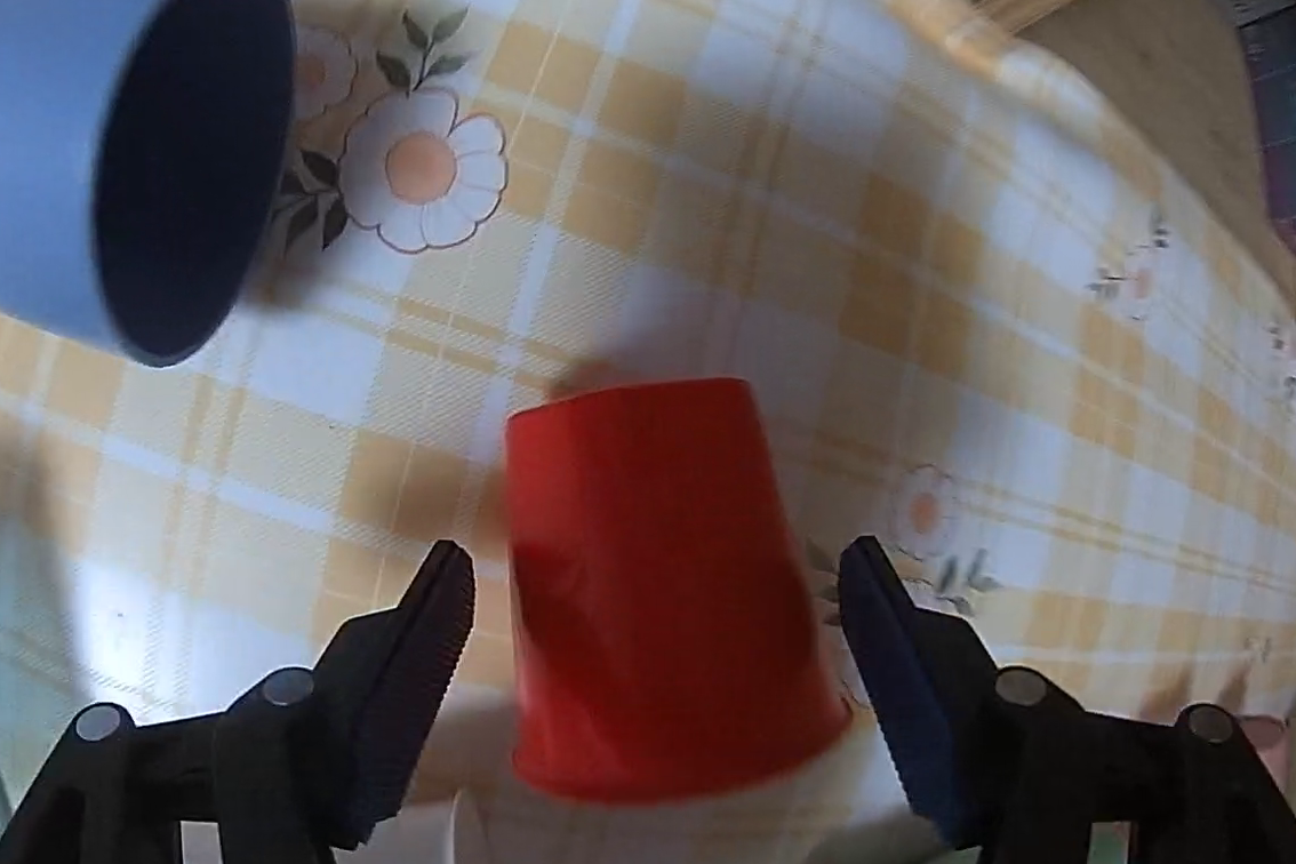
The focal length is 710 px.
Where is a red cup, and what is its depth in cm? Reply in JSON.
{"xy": [672, 672], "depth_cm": 9.9}
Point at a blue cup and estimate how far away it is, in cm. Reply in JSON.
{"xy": [70, 135], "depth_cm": 6.3}
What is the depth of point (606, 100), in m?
0.165
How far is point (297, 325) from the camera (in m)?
0.138
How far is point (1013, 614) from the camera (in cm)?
20.0
